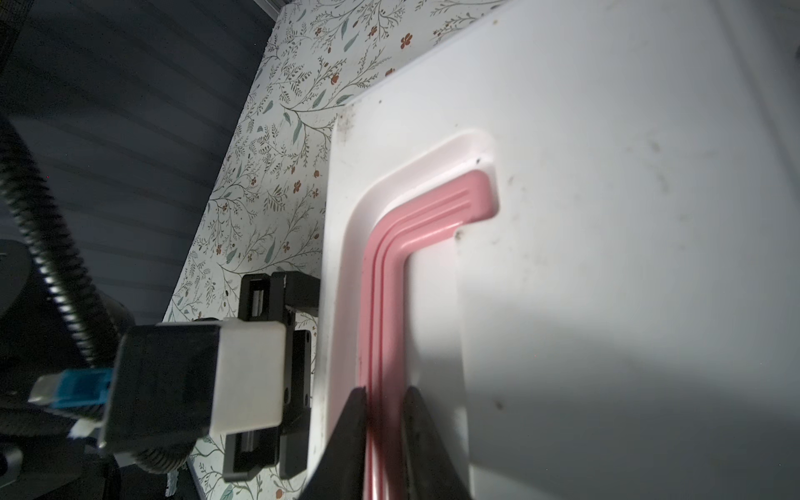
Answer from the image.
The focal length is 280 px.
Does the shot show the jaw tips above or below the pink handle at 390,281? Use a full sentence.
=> The jaw tips appear below the pink handle at 390,281 in the shot.
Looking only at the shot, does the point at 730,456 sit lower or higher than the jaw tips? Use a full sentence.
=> The point at 730,456 is lower in the shot.
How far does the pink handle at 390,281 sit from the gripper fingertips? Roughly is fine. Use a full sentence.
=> The pink handle at 390,281 sits 4 centimetres from the gripper's fingertips.
